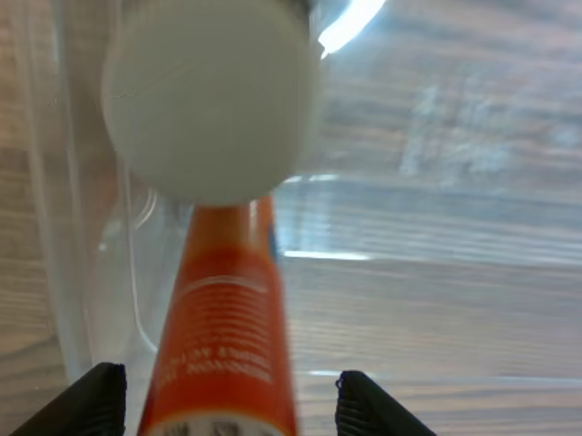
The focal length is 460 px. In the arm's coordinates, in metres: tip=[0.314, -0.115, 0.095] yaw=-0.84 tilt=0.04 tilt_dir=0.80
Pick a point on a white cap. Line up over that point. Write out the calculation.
White cap: at (209, 78)
Going straight down, the gripper lands at: (228, 207)
Offset right in the image ≈ -0.001 m
Offset up in the image ≈ 0.063 m
Image right, in the arm's axes = (cos(yaw), sin(yaw)) = (cos(-0.84), sin(-0.84)) = (0.667, -0.745)
Image up, in the arm's axes = (-sin(yaw), cos(yaw)) = (0.745, 0.667)
Move = offset right × image right + offset up × image up = -0.001 × (0.667, -0.745) + 0.063 × (0.745, 0.667) = (0.046, 0.043) m
New position = tip + move = (0.314, -0.115) + (0.046, 0.043) = (0.360, -0.072) m
Distance to move = √(0.046² + 0.043²) = 0.063 m
Lined up already (within 0.02 m)? 0.063 ≥ 0.02, so no
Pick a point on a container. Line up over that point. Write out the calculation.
Container: at (476, 209)
Going straight down, the gripper lands at: (228, 207)
Offset right in the image ≈ 0.101 m
Offset up in the image ≈ 0.001 m
Image right, in the arm's axes = (cos(yaw), sin(yaw)) = (cos(-0.84), sin(-0.84)) = (0.667, -0.745)
Image up, in the arm's axes = (-sin(yaw), cos(yaw)) = (0.745, 0.667)
Move = offset right × image right + offset up × image up = 0.101 × (0.667, -0.745) + 0.001 × (0.745, 0.667) = (0.068, -0.075) m
New position = tip + move = (0.314, -0.115) + (0.068, -0.075) = (0.382, -0.190) m
Distance to move = √(0.068² + (-0.075)²) = 0.101 m
Lined up already (within 0.02 m)? 0.101 ≥ 0.02, so no
